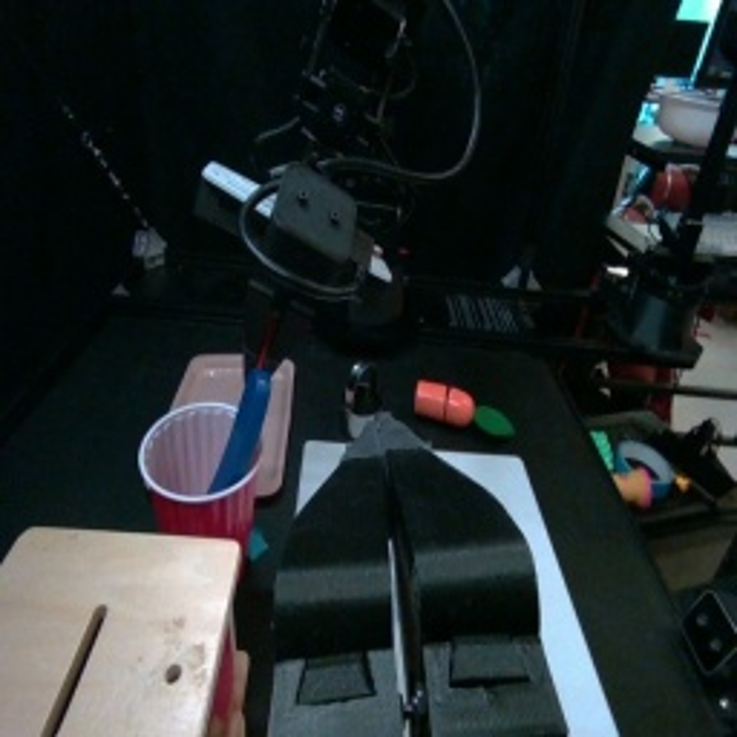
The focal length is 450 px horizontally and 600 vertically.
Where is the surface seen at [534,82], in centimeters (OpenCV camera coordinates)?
(33.2, -44.4, 88.5)

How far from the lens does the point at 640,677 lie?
402 millimetres

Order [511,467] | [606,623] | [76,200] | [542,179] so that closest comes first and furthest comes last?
[606,623] → [511,467] → [76,200] → [542,179]

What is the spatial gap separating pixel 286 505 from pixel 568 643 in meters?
0.309

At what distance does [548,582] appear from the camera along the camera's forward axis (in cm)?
46.5

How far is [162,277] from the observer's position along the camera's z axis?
2.990ft

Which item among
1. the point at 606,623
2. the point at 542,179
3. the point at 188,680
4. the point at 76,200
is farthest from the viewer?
the point at 542,179

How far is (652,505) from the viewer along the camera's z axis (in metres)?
0.833

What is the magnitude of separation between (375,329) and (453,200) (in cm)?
34.3

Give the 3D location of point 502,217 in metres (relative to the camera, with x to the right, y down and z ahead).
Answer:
(0.301, -0.270, 1.001)

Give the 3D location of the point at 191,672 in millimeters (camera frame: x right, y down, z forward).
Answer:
(-102, 127, 253)

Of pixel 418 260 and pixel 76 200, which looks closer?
pixel 76 200

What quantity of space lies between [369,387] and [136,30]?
0.729m

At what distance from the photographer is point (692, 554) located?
83.9 cm

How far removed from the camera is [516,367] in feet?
2.468

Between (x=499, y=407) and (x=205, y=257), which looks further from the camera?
(x=205, y=257)

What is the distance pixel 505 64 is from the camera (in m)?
0.867

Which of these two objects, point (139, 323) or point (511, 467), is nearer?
point (511, 467)

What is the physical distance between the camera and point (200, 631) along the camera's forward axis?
0.884ft

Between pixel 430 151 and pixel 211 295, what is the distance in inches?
19.87

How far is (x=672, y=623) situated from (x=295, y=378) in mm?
515

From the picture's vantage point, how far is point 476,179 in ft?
3.141

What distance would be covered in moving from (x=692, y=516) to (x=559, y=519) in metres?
0.494
